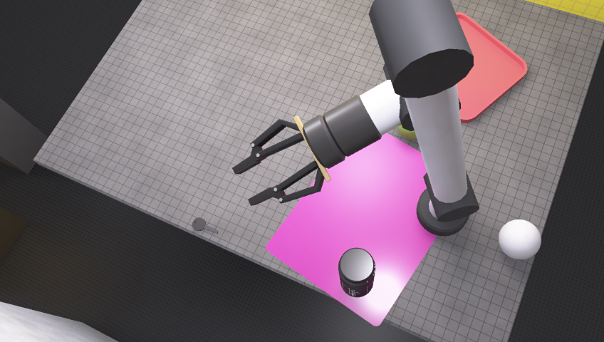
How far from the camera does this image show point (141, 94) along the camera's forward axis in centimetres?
121.1

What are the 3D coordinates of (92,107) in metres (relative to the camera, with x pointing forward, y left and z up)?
(1.210, 0.476, 0.145)

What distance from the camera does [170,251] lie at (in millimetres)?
1697

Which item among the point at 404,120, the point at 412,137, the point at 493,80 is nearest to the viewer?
the point at 404,120

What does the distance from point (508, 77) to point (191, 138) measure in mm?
690

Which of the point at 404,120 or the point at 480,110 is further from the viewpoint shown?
the point at 480,110

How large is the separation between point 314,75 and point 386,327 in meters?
0.79

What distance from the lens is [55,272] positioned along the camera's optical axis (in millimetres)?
1707

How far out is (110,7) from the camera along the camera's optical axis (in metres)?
2.10

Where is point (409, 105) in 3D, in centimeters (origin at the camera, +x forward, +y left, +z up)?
(57.8, -11.7, 7.1)

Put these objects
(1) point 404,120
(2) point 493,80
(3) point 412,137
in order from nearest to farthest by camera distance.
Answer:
(1) point 404,120 → (3) point 412,137 → (2) point 493,80

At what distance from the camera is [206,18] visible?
1.28 metres

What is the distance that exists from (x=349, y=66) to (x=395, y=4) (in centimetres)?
72.2

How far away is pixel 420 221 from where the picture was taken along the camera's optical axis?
1.02 meters

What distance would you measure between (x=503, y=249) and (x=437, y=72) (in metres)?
0.59

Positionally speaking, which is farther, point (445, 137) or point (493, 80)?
point (493, 80)

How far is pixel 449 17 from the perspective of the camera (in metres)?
0.46

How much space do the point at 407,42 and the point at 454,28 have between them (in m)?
0.04

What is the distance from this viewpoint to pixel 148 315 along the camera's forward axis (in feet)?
5.33

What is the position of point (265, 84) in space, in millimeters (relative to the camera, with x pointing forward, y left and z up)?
(1189, 82, 193)

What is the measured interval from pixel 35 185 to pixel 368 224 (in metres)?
1.31

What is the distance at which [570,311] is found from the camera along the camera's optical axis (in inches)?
59.62
